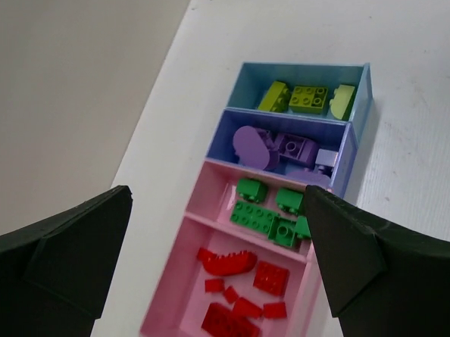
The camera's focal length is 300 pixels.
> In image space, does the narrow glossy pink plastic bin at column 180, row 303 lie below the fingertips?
Yes.
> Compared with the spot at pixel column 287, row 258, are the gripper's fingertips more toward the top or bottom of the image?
Top.
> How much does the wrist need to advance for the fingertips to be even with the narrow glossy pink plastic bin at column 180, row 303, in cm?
1.8 centimetres.
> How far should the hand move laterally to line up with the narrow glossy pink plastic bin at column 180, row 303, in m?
Left: 0.056 metres.
